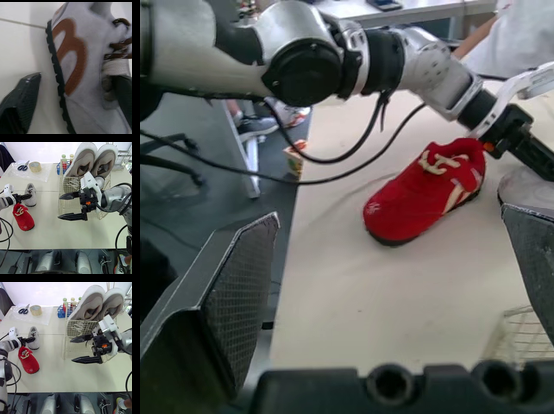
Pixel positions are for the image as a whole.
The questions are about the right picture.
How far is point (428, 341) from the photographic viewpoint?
0.923 feet

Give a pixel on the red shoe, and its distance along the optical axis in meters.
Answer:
[428,190], 0.351 meters

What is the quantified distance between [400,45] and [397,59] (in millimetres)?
15

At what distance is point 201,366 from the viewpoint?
6.7cm

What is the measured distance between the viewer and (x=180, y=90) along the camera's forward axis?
27.8 cm

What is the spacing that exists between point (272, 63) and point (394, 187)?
0.17 m

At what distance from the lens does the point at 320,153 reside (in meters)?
0.48

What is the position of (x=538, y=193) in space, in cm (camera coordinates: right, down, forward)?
(20.3, -1.4, 34.3)

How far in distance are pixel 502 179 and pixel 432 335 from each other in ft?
0.65

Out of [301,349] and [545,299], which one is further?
[301,349]

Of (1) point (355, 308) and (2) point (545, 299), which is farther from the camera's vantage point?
(1) point (355, 308)

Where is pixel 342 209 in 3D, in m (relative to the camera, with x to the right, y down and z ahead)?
(-0.005, 0.003, 0.408)

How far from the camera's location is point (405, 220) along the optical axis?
13.38 inches

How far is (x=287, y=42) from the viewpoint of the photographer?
0.27 meters

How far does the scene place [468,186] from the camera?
355 millimetres

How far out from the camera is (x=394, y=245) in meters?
0.35

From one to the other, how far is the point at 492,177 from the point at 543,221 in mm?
371

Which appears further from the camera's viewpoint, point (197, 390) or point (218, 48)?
point (218, 48)
